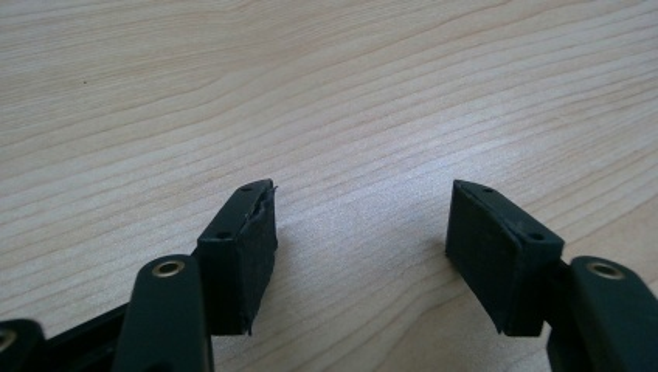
(1) I'm trying to figure out how much farther back the surface at (79, 84) is than the surface at (446, 295). Any idea?
Solution: 45 mm
(2) I'd like the distance from the camera to the surface at (101, 285).
Solution: 102 mm
(3) Taking depth into account, what's the distance between the surface at (101, 285) and the surface at (86, 222)?
Solution: 25 mm
